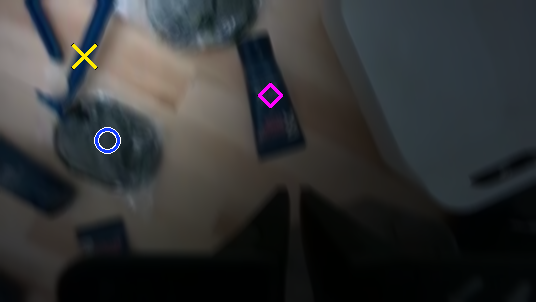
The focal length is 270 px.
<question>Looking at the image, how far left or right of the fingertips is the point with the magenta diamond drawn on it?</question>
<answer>Left 0.4in</answer>
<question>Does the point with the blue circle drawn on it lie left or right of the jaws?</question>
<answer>Left</answer>
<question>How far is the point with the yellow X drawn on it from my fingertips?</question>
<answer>8.6in</answer>
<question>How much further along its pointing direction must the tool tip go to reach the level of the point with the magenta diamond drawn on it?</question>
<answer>5.7in</answer>
